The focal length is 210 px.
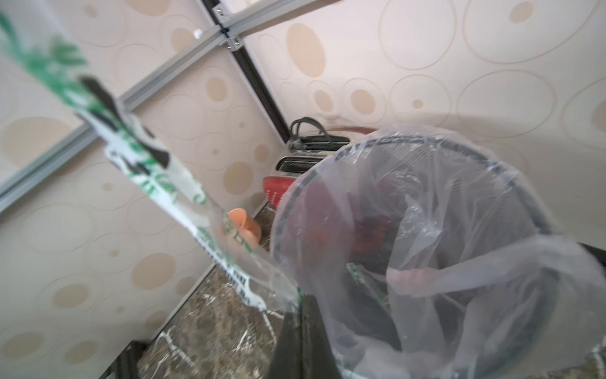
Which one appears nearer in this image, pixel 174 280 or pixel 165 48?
pixel 165 48

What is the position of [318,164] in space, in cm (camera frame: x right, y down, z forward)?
(2.3, -3.0, 28.7)

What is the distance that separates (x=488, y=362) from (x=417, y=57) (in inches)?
13.79

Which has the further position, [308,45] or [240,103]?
[240,103]

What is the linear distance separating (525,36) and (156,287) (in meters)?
0.87

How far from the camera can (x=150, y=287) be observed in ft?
1.96

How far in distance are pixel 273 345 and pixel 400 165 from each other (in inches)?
16.22

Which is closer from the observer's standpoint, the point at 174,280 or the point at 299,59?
the point at 299,59

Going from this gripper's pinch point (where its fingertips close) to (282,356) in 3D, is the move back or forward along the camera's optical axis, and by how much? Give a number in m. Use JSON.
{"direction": "back", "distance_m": 0.031}

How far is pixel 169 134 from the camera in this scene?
1.727 ft

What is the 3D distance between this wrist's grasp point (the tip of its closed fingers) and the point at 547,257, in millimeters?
165

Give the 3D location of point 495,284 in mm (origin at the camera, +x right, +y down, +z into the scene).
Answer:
(166, 77, 181)

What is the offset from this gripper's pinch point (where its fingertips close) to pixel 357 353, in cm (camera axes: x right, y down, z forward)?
(4.0, 6.2, 6.0)

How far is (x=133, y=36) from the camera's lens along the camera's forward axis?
0.44m

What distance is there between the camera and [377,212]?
35.9 cm

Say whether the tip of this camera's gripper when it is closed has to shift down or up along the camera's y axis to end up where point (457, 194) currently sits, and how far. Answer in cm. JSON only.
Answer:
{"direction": "up", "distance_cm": 4.4}

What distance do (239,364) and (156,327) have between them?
371 mm

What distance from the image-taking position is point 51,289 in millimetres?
459

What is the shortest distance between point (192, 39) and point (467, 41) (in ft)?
1.81

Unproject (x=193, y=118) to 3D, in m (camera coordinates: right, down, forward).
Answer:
(-0.283, -0.171, 0.555)

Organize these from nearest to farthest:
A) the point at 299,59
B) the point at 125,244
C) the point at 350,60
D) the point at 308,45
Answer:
the point at 350,60, the point at 308,45, the point at 299,59, the point at 125,244

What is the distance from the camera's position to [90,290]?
50.5cm

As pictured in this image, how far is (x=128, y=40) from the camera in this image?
433mm

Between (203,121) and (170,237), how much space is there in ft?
1.03

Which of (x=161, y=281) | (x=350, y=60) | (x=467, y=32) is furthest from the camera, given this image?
(x=161, y=281)

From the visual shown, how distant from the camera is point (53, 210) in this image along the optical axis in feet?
1.40

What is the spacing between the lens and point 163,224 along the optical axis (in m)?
0.58
